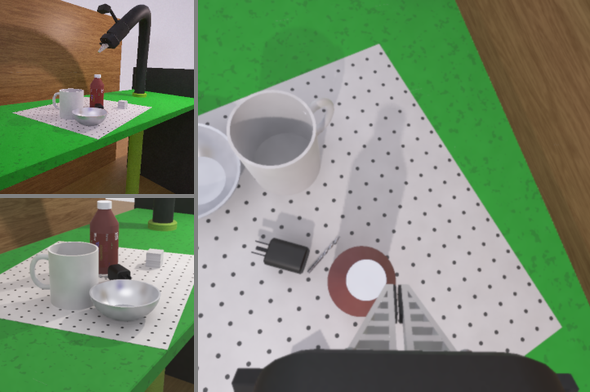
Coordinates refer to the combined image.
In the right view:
Quick one: depth of the bottle at <359, 279>? Measure in inches. Leave out the unit.
=> 9.4
What depth would a depth sensor at the camera report for the plug at <285, 255>? Measure in inches. Leave out the unit.
=> 13.5
camera to the mug at <279, 139> distance pls
Measure in inches. Leave out the unit.
=> 16.0
Is the spot at <349, 46> at a shallower depth than the spot at <240, 202>? True or false?
=> False.
distance camera the spot at <352, 306>
Measure in inches. Leave out the unit.
=> 10.3
